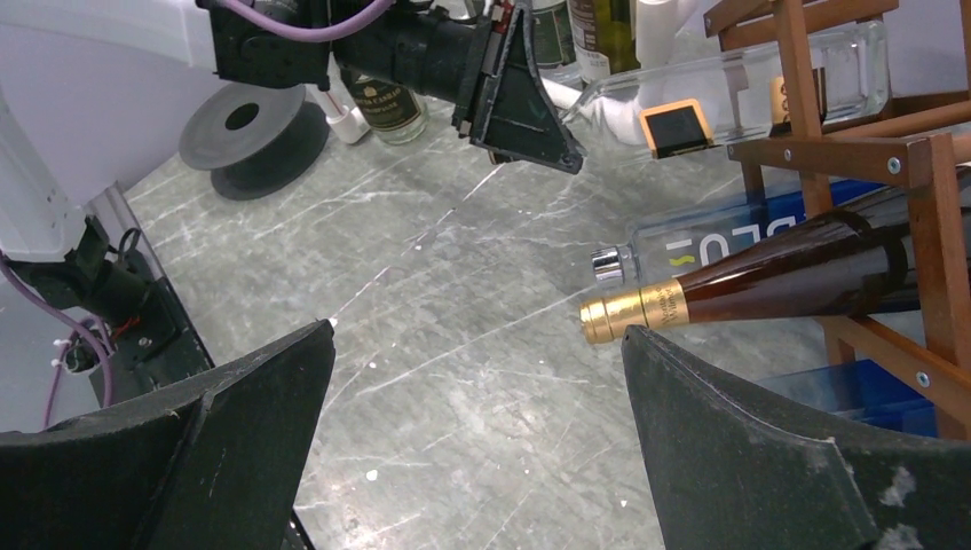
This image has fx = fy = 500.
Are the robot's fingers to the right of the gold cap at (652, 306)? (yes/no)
No.
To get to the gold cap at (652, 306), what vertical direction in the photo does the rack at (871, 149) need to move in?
Down.
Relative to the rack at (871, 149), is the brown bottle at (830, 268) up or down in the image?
Down.
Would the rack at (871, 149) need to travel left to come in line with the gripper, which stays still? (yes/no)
Yes.
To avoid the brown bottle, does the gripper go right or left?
Left.
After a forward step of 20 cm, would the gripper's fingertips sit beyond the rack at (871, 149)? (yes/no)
Yes.
